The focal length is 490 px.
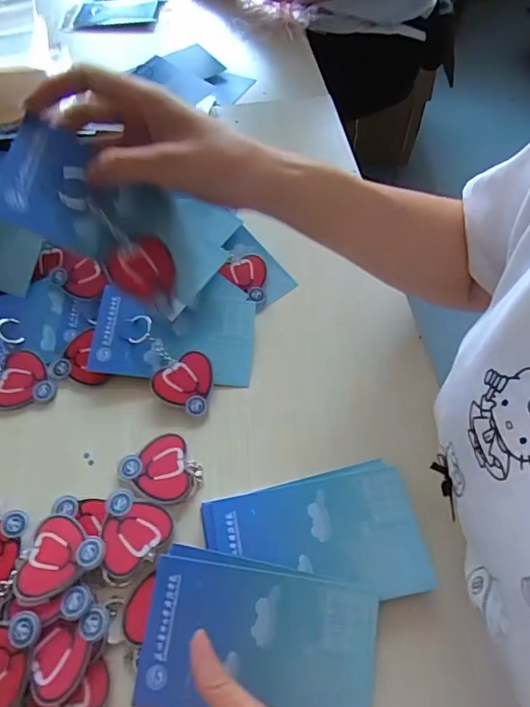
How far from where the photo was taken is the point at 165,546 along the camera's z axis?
1.116ft

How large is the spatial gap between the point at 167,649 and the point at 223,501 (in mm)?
92

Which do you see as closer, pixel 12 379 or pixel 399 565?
pixel 399 565

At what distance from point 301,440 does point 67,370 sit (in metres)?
0.207

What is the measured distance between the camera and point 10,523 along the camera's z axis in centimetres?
34.1

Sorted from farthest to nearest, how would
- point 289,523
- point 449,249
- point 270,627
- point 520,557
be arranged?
point 449,249 > point 289,523 > point 270,627 > point 520,557

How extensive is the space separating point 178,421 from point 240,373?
6.7cm

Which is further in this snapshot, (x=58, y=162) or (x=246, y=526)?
(x=246, y=526)

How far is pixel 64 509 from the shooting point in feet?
1.163

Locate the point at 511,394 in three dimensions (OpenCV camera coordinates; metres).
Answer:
(0.126, 0.020, 0.254)

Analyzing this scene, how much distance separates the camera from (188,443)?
38.4cm

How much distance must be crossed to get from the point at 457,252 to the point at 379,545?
22.4 centimetres

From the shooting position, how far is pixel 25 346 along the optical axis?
1.391 feet

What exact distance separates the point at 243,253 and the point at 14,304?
0.716ft

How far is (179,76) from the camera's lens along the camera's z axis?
68.8 cm

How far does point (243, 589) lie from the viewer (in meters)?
0.320

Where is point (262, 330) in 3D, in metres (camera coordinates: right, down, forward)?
(-0.003, -0.022, 0.445)

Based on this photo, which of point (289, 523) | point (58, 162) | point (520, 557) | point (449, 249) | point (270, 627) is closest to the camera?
point (520, 557)

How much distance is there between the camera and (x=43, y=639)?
30.9cm

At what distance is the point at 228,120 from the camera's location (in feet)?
2.145

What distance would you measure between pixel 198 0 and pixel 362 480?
1.074 m

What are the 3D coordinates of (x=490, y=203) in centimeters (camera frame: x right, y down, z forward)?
(15.5, -10.4, 33.2)

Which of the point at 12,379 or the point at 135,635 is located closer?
the point at 135,635
